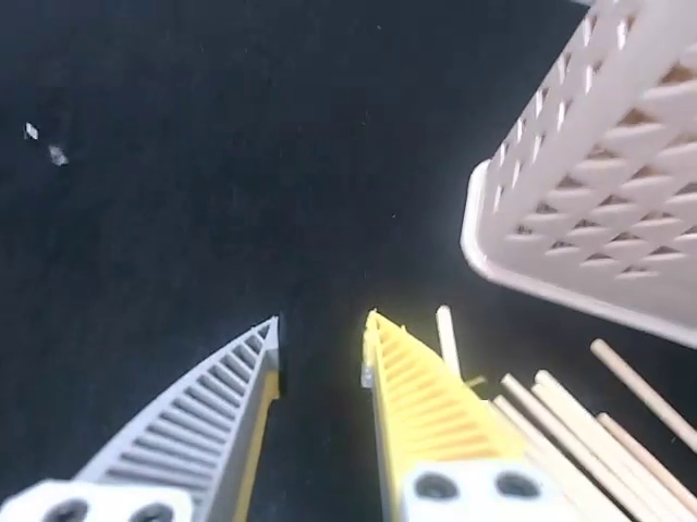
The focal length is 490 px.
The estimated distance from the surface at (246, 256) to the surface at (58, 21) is 16 cm.
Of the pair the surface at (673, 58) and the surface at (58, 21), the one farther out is the surface at (58, 21).
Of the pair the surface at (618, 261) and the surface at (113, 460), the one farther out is the surface at (618, 261).
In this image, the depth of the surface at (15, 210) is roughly 20 cm.
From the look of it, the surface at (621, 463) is 19 cm from the camera.
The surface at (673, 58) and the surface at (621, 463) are 14 cm apart.
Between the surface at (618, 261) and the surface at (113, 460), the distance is 18 cm.
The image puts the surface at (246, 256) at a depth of 20 cm.
